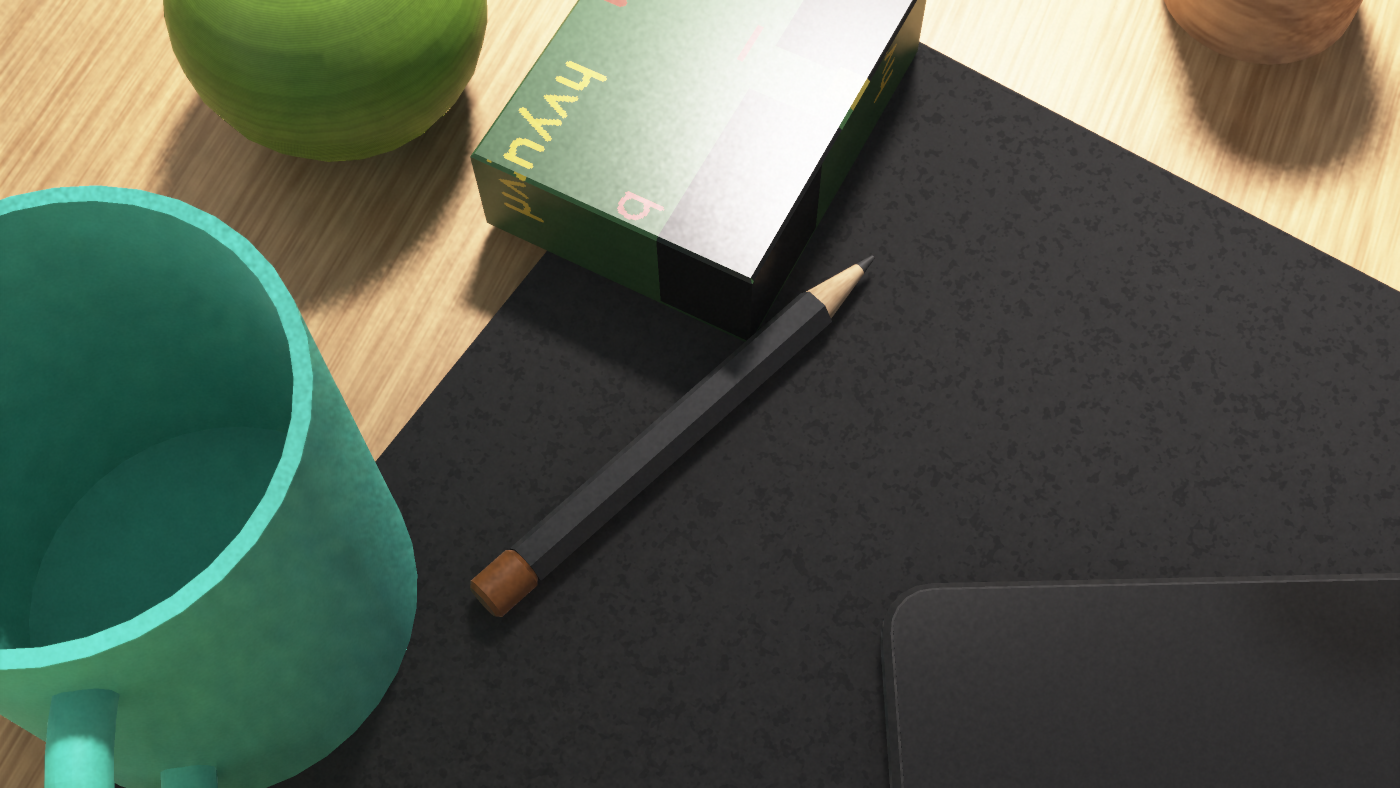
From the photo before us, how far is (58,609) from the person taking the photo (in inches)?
13.18

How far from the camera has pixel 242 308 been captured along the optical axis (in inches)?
11.48

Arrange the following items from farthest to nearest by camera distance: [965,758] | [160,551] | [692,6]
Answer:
[692,6], [160,551], [965,758]

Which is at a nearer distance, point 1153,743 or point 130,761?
point 130,761

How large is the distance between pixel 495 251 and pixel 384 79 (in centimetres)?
5.0

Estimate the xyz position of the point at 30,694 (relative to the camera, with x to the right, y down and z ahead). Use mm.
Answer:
(-101, 46, 248)

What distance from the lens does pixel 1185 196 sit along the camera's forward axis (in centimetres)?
37.8

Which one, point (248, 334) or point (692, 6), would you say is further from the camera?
point (692, 6)

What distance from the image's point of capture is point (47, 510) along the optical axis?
335mm

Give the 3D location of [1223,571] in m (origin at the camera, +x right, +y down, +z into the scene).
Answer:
(0.109, 0.037, 0.339)

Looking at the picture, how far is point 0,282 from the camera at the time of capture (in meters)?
0.281

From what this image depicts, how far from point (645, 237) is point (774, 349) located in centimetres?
3.7

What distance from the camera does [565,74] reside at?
14.13 inches

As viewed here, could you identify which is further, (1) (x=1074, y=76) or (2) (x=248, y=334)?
(1) (x=1074, y=76)

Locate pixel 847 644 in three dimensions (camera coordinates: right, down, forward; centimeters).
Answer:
(3.0, 5.1, 33.4)

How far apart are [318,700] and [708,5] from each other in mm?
173

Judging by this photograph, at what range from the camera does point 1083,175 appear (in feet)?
1.248

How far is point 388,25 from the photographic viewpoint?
13.34 inches

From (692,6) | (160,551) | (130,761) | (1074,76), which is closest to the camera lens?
(130,761)

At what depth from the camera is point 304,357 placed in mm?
256

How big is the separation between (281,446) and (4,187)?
0.336ft

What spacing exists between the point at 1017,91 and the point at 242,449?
0.652 feet

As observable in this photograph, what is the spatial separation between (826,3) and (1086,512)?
0.126 m
